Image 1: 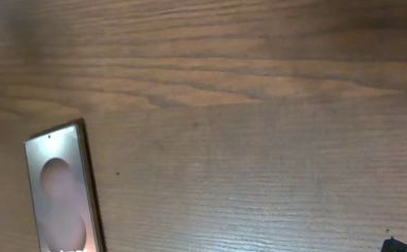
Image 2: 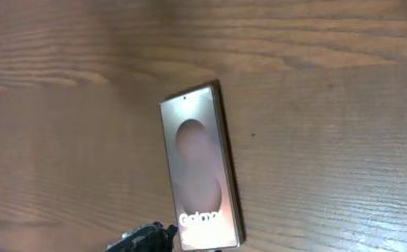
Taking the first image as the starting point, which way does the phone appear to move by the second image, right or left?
Right

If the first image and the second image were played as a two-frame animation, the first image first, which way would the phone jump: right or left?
Right

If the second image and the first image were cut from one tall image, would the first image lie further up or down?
Up

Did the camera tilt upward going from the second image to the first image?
Yes

